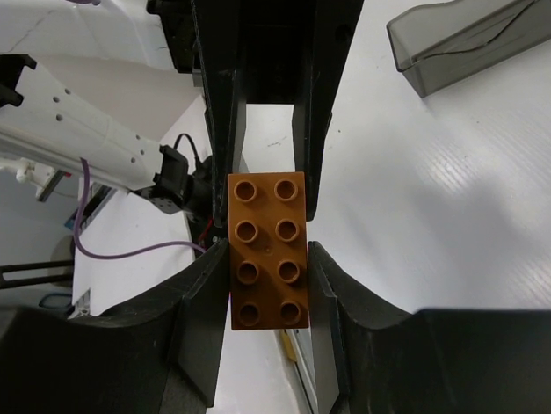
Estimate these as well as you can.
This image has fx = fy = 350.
Find the depth of the spot at pixel <37, 378>. (in m) A rough figure will do. -> around 0.04 m
Guess how far the orange lego at <268, 250> is from the lens. (in m) A rough figure will do. -> around 0.14 m
Need depth of the spot at pixel <382, 72> from the camera. (in m) A rough figure will do. -> around 0.46 m
Roughly how far is the orange lego at <268, 250> from the dark grey container at <468, 39> in the actual scene? (in m) A rough figure will do. -> around 0.40 m
Compare the depth of the dark grey container at <468, 39> and the spot at pixel <380, 304>. Which is farther? -> the dark grey container at <468, 39>
